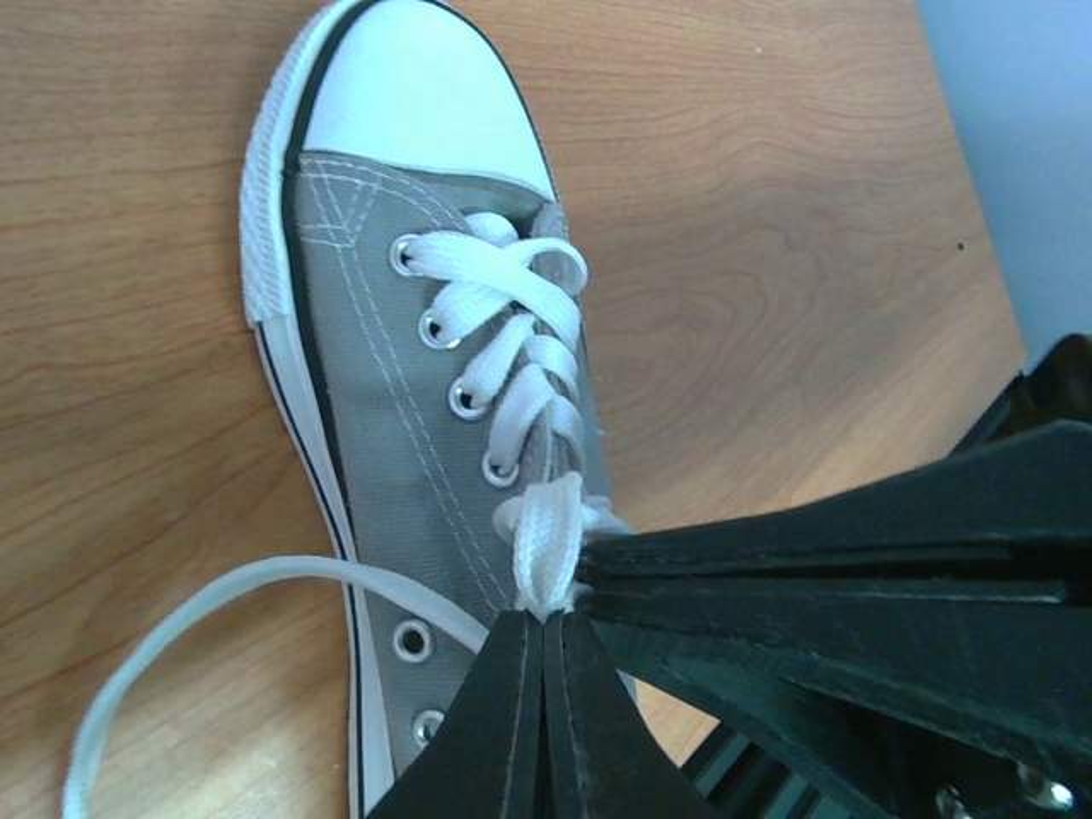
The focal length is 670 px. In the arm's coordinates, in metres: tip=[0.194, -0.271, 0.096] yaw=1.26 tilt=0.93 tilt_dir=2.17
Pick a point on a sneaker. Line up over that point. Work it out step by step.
Sneaker: pixel (415, 277)
Going straight down, the gripper lands at: (403, 635)
Error right in the image ≈ -0.004 m
Error up in the image ≈ 0.071 m
Image right, in the arm's axes = (cos(yaw), sin(yaw)) = (cos(1.26), sin(1.26)) = (0.306, 0.952)
Image up, in the arm's axes = (-sin(yaw), cos(yaw)) = (-0.952, 0.306)
Move = error right * image right + error up * image up = -0.004 * (0.306, 0.952) + 0.071 * (-0.952, 0.306) = (-0.069, 0.018) m
Goal = tip + move = (0.194, -0.271) + (-0.069, 0.018) = (0.125, -0.253) m
Distance to move = sqrt((-0.069)^2 + 0.018^2) = 0.071 m
Lined up before the move (within 0.02 m)? 0.071 >= 0.02, so no
